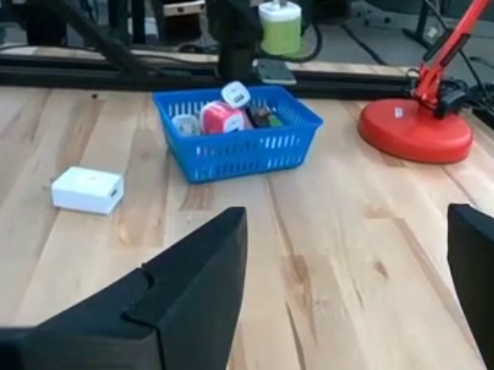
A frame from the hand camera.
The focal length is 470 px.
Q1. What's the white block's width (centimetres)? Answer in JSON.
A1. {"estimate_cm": 3.8}

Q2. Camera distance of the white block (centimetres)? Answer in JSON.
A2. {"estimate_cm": 39.1}

